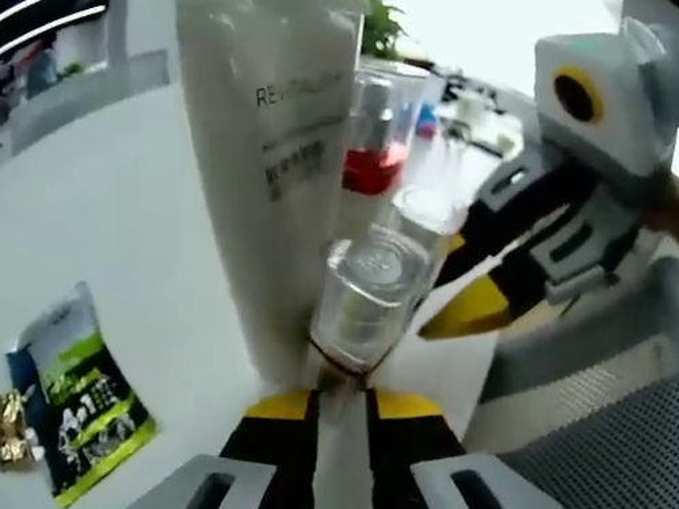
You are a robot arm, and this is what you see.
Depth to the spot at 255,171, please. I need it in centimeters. 5.5cm, roughly.
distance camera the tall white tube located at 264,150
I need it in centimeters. 5.4cm, roughly.
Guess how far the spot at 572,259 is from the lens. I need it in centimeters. I'd estimate 9.5cm.
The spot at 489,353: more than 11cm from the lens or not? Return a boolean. True
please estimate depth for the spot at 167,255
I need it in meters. Depth: 0.222m.
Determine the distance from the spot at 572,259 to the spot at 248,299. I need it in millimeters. 130mm or so.
